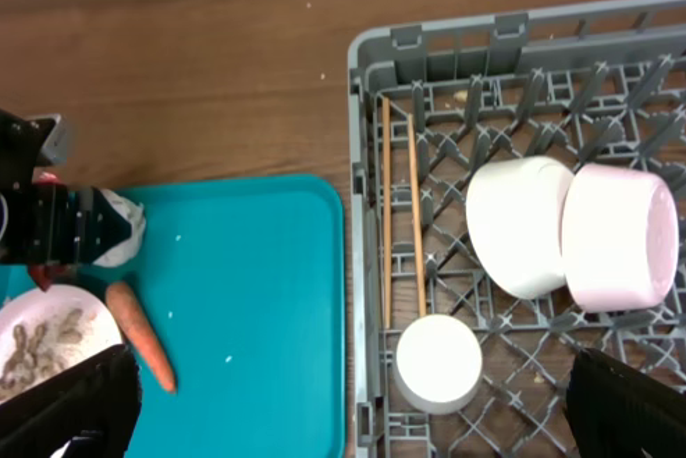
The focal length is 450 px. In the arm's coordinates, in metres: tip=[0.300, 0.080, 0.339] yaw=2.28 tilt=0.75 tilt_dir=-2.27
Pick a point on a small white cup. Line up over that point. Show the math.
Small white cup: pixel (518, 187)
Going straight down, the gripper lands at: (402, 358)
Offset right in the image ≈ 0.088 m
Offset up in the image ≈ 0.123 m
Image right, in the arm's axes = (cos(yaw), sin(yaw)) = (cos(2.28), sin(2.28)) = (-0.651, 0.759)
Image up, in the arm's axes = (-sin(yaw), cos(yaw)) = (-0.759, -0.651)
Move = offset right × image right + offset up × image up = 0.088 × (-0.651, 0.759) + 0.123 × (-0.759, -0.651) = (-0.151, -0.013) m
Target = tip + move = (0.300, 0.080) + (-0.151, -0.013) = (0.149, 0.067) m
Length of the move = √((-0.151)² + (-0.013)²) = 0.152 m
Already lined up (within 0.02 m)? 0.152 ≥ 0.02, so no
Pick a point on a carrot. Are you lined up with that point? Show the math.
Carrot: pixel (123, 304)
Going straight down, the gripper lands at: (402, 358)
Offset right in the image ≈ -0.288 m
Offset up in the image ≈ 0.047 m
Image right, in the arm's axes = (cos(yaw), sin(yaw)) = (cos(2.28), sin(2.28)) = (-0.651, 0.759)
Image up, in the arm's axes = (-sin(yaw), cos(yaw)) = (-0.759, -0.651)
Move = offset right × image right + offset up × image up = -0.288 × (-0.651, 0.759) + 0.047 × (-0.759, -0.651) = (0.152, -0.249) m
Target = tip + move = (0.300, 0.080) + (0.152, -0.249) = (0.452, -0.169) m
Length of the move = √(0.152² + (-0.249)²) = 0.292 m
Lined up (within 0.02 m)? 0.292 ≥ 0.02, so no
